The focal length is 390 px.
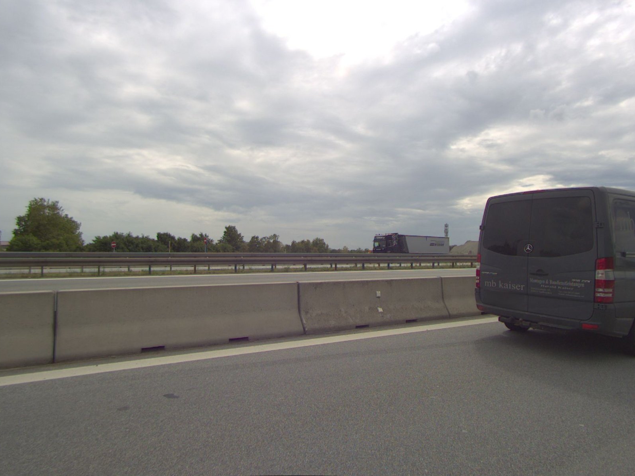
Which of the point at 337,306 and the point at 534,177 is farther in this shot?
the point at 337,306

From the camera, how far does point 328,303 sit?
6.88 m

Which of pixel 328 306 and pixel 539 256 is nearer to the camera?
pixel 539 256

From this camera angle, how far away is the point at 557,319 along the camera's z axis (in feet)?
15.4

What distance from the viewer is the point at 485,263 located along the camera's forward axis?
529 centimetres

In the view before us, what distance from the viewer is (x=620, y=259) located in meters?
5.49

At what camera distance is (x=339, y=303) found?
709 centimetres

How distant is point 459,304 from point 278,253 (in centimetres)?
1518

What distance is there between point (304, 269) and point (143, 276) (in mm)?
7782

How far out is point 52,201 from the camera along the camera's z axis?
60216mm

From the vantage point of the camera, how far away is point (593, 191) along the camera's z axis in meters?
5.35

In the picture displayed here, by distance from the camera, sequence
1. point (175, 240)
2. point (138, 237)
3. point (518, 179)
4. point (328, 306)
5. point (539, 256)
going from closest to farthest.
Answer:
point (539, 256) < point (518, 179) < point (328, 306) < point (138, 237) < point (175, 240)

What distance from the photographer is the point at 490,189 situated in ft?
17.4

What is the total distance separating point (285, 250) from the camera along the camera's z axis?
20.5 m

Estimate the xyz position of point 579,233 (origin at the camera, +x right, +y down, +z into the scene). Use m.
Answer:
(3.21, -0.05, 4.99)

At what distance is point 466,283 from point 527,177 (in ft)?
5.02

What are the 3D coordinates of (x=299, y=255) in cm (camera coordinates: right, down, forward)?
(-97, 88, 2062)

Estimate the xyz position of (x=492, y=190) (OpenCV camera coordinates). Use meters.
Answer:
(2.32, -0.60, 5.33)

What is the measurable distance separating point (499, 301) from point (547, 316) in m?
0.57

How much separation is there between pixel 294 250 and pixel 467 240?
726 inches

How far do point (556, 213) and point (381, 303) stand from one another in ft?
11.5

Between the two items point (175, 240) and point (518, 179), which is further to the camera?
point (175, 240)

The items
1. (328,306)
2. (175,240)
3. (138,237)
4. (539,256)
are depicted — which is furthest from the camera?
(175,240)
